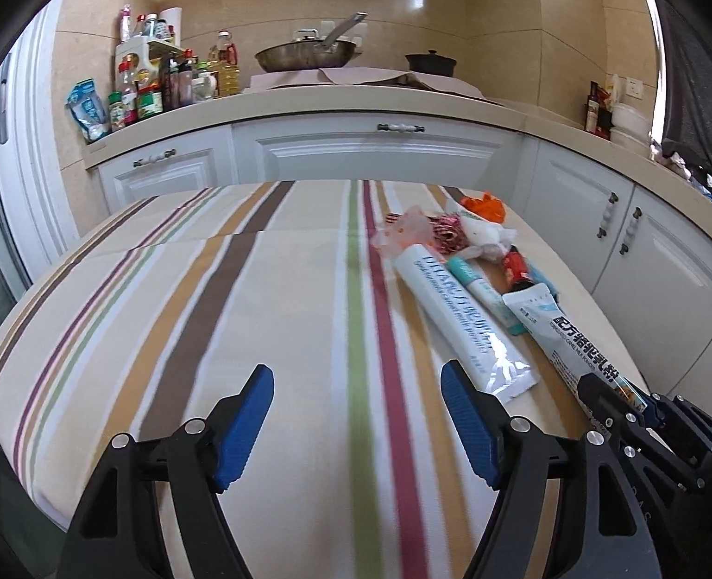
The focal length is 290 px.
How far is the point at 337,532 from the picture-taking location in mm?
89

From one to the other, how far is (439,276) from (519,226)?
0.786 feet

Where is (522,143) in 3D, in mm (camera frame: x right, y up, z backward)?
(503, 446, -672)

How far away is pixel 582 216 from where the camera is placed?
1.748 ft

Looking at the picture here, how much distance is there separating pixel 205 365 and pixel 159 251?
205 mm

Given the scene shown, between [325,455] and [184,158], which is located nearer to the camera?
[325,455]

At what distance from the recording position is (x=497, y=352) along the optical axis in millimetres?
156

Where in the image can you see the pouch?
[463,319]

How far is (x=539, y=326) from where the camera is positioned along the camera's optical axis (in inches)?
6.44

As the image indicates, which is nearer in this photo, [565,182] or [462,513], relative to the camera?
[462,513]

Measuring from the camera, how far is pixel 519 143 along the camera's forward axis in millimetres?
671

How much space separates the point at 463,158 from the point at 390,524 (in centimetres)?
80.2

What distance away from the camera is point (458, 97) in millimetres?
555

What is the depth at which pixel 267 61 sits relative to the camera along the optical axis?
2.004 feet

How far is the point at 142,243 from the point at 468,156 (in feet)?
2.529

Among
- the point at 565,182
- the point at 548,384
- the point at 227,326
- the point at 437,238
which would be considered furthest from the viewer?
the point at 565,182

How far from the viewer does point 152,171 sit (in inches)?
19.98

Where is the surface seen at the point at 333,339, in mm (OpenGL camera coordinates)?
(-15, -32, -182)
